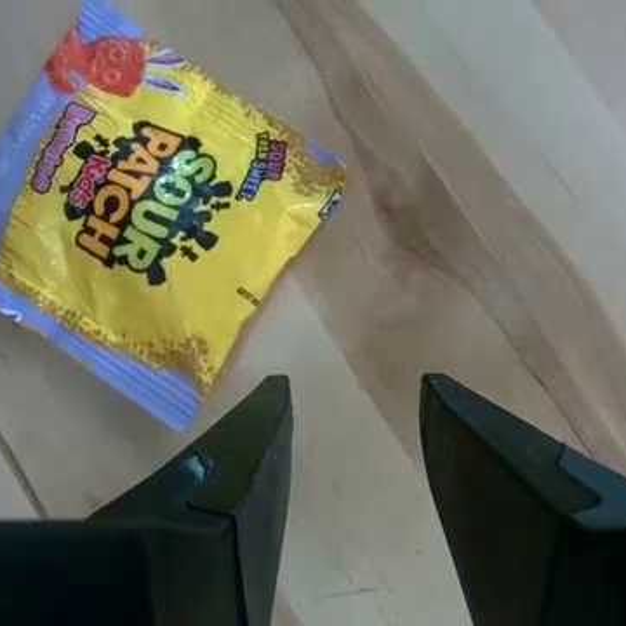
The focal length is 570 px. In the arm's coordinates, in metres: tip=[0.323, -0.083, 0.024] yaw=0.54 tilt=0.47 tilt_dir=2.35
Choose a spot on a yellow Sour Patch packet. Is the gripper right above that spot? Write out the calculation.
Yellow Sour Patch packet: pixel (139, 207)
Where the gripper would land: (374, 399)
Gap right in the image ≈ -0.054 m
Gap up in the image ≈ 0.045 m
Image right, in the arm's axes = (cos(yaw), sin(yaw)) = (cos(0.54), sin(0.54)) = (0.858, 0.514)
Image up, in the arm's axes = (-sin(yaw), cos(yaw)) = (-0.514, 0.858)
Move = gap right * image right + gap up * image up = -0.054 * (0.858, 0.514) + 0.045 * (-0.514, 0.858) = (-0.069, 0.011) m
New position = tip + move = (0.323, -0.083) + (-0.069, 0.011) = (0.254, -0.072) m
Length of the move = sqrt((-0.069)^2 + 0.011^2) = 0.070 m
Lined up (within 0.02 m)? 0.070 >= 0.02, so no
